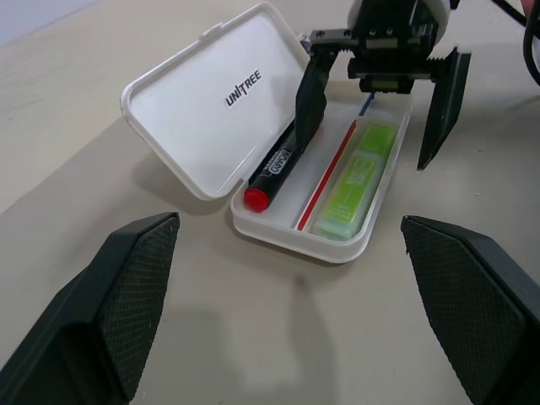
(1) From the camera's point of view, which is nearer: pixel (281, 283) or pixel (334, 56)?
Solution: I'd say pixel (281, 283).
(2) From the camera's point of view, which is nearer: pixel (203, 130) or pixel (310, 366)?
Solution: I'd say pixel (310, 366).
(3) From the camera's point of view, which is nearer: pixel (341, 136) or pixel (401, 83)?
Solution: I'd say pixel (401, 83).
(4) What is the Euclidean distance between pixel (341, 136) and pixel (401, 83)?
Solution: Close to 6.7 cm.
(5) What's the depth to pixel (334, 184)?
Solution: I'd estimate 22.9 cm.
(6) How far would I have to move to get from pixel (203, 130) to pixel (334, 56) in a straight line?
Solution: Looks like 11.0 cm.
